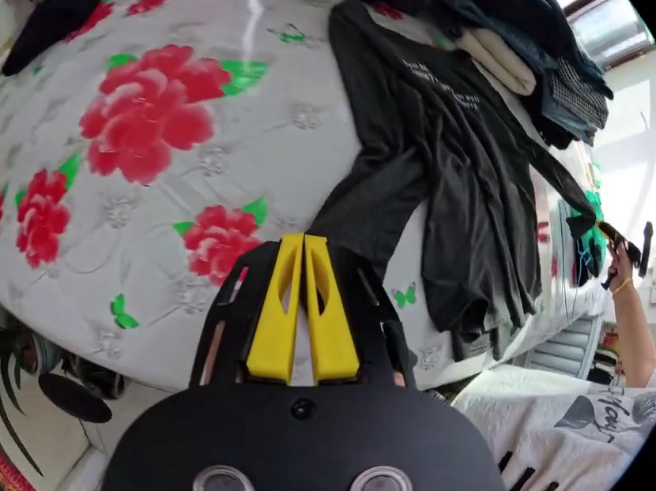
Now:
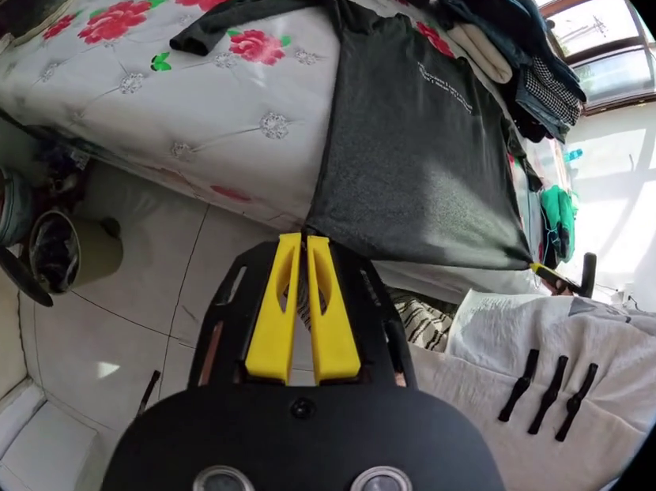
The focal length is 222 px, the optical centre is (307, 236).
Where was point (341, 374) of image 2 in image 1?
on the gripper
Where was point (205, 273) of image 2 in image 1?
hidden
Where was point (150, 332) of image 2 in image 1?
hidden
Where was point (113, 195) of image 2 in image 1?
hidden
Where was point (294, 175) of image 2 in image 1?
hidden
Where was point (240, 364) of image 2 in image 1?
on the gripper
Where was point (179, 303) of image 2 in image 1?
hidden
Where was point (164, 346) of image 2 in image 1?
hidden
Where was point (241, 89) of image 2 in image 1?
hidden
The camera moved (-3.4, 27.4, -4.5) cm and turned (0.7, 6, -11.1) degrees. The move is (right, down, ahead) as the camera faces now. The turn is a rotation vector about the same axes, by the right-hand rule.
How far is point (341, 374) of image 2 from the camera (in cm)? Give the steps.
In image 1: it moves with the camera, so can't triangulate
Depth by eye ≈ 6.0 cm
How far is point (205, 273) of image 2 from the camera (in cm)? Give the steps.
In image 1: hidden, so can't triangulate
Depth by eye ≈ 100.5 cm
